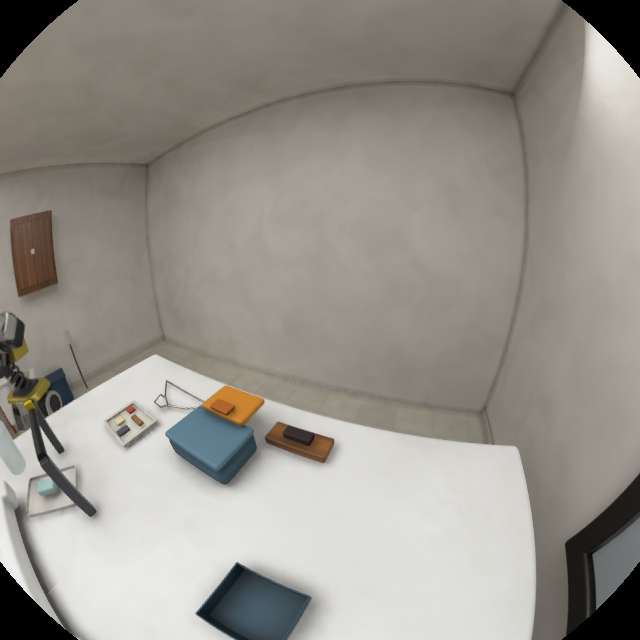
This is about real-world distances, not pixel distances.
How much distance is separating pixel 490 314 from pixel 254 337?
200.5 centimetres

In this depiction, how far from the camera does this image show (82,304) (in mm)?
1774

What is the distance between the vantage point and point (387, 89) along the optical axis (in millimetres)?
1087

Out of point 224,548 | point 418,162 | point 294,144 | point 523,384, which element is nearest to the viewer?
point 224,548

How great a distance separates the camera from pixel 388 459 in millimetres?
424

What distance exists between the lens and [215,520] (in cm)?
28.4

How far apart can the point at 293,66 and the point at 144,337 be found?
11.043 feet

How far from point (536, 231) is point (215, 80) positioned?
2272 mm

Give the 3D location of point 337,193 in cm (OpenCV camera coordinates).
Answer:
(12.1, -87.7, 151.7)

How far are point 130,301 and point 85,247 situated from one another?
0.94m

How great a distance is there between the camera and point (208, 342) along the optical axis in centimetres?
257.5

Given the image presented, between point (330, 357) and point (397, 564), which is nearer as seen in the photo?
point (397, 564)

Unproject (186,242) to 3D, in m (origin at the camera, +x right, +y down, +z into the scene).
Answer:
(-1.430, -0.830, 2.227)

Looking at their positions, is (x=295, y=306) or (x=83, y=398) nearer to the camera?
(x=83, y=398)

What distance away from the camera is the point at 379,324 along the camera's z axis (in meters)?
1.72

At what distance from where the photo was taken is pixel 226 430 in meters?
0.42

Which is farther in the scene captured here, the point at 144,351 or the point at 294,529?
the point at 144,351

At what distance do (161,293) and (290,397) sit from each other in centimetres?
222.2

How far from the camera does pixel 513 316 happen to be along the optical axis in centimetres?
129.8

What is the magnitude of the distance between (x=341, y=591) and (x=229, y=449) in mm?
308

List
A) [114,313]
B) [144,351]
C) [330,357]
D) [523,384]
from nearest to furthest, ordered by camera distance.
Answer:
[523,384], [330,357], [114,313], [144,351]

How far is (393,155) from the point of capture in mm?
1280

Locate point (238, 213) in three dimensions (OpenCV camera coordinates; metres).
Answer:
(-0.704, -0.920, 1.869)
